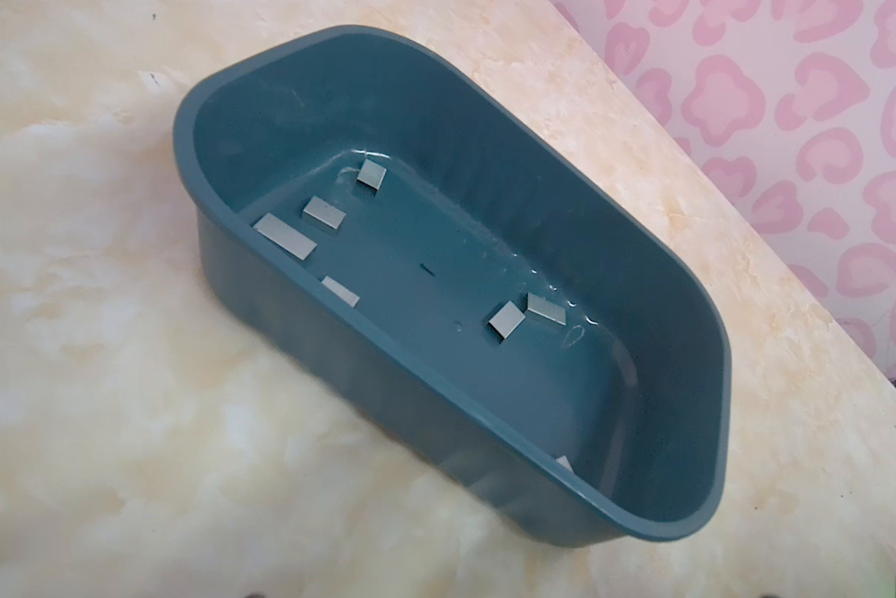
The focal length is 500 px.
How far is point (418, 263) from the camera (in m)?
0.269
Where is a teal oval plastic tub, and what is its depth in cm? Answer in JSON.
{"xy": [545, 198], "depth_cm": 28.4}
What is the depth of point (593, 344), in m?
0.304
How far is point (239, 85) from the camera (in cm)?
18.8
